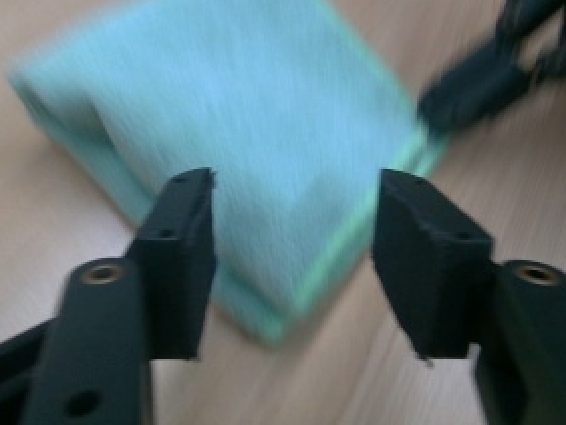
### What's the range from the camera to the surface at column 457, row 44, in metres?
0.227 metres

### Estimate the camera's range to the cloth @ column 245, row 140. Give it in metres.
0.152 metres

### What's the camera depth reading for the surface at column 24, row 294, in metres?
0.129 metres

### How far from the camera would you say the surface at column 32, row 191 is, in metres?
0.144 metres

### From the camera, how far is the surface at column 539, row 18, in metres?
0.174 metres

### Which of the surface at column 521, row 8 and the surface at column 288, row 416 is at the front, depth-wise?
The surface at column 288, row 416

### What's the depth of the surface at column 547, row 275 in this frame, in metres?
0.075 metres

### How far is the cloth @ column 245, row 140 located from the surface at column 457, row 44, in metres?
0.143 metres

